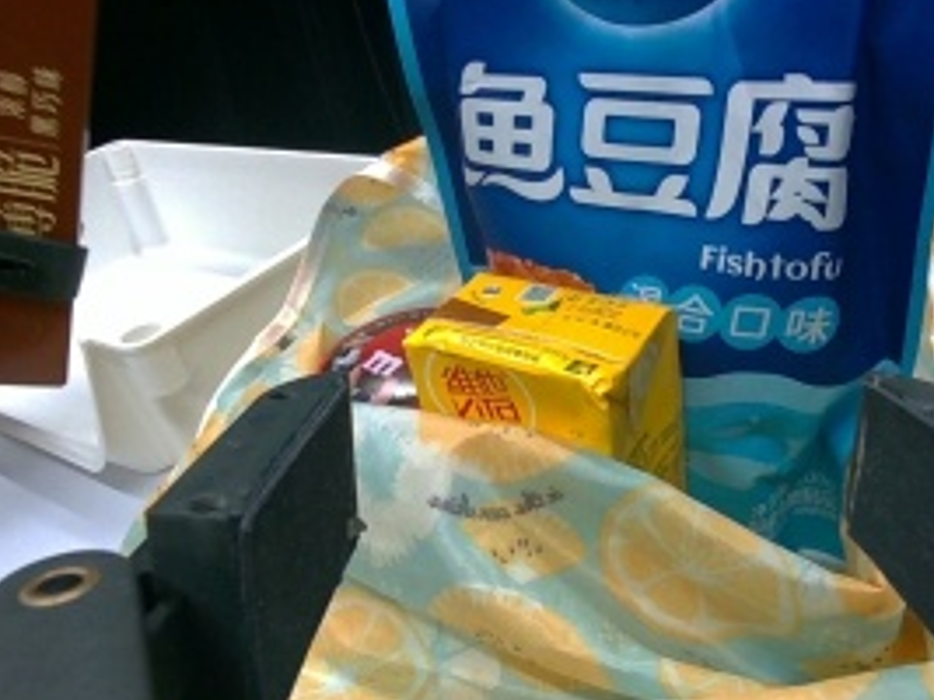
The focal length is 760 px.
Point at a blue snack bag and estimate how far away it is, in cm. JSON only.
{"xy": [687, 145], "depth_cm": 19.7}
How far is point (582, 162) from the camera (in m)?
0.212
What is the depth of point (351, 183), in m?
0.280
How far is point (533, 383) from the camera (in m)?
0.186
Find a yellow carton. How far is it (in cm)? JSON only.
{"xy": [554, 372], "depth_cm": 18.2}
